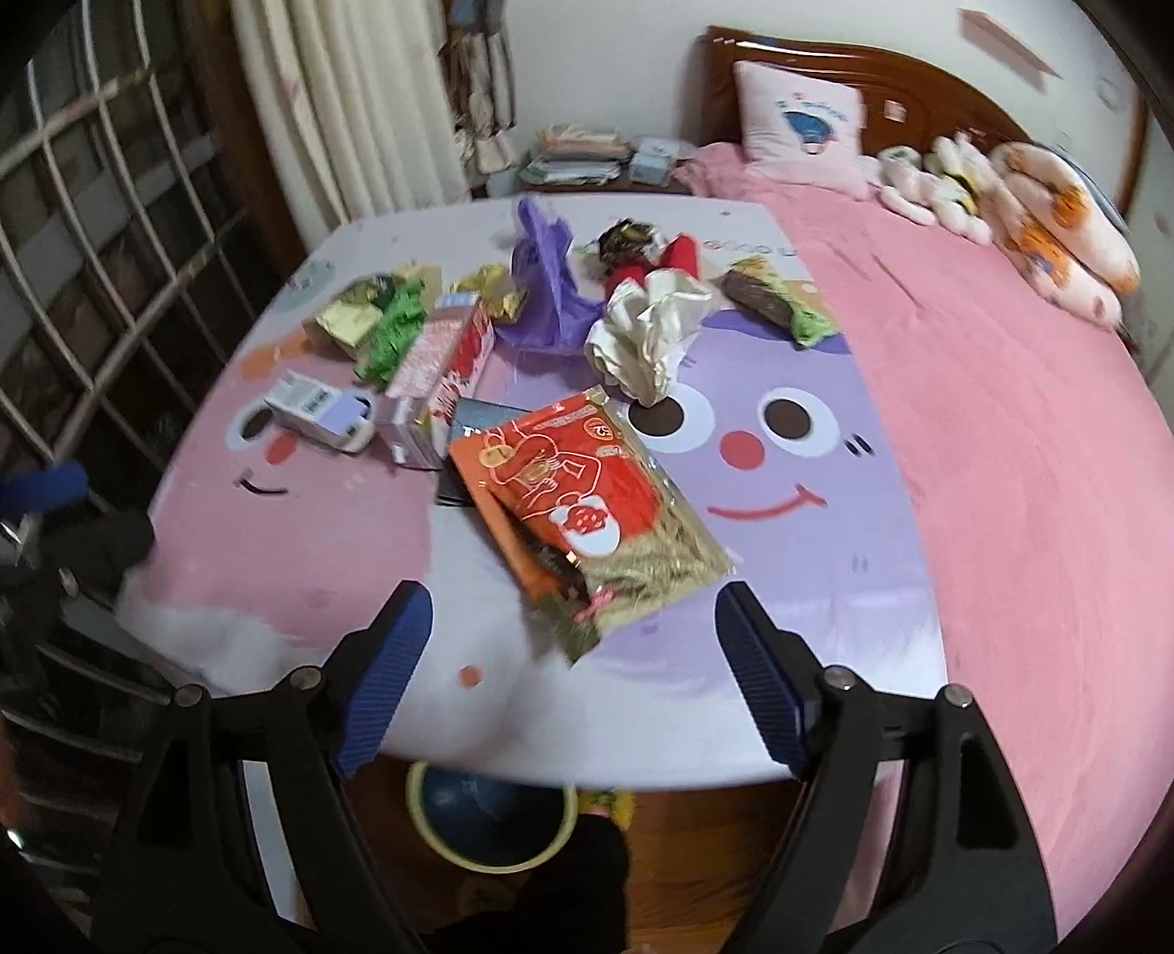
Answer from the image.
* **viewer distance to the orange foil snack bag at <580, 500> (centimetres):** 26.5
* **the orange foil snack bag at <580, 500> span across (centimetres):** 11.5
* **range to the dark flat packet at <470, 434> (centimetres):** 30.0
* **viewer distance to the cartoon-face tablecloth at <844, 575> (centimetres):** 25.2
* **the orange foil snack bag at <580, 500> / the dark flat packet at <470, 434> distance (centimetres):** 9.2
